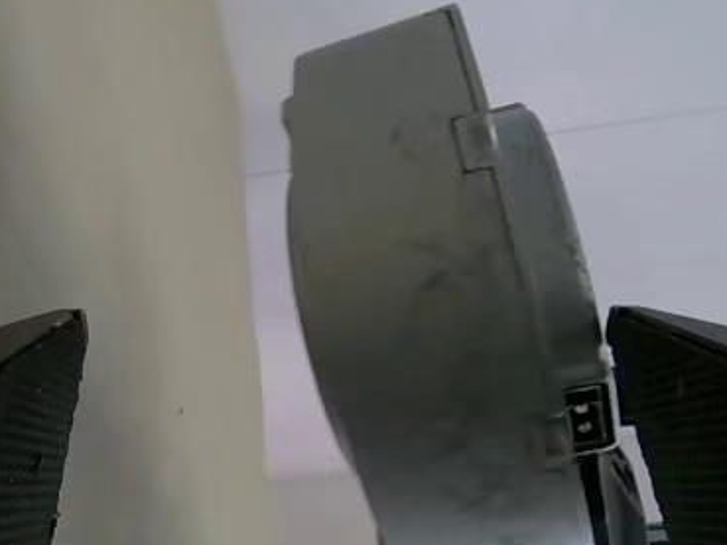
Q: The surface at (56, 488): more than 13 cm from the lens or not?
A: no
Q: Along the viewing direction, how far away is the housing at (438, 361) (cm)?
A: 10.0
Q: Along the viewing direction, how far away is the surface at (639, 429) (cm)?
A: 10.0
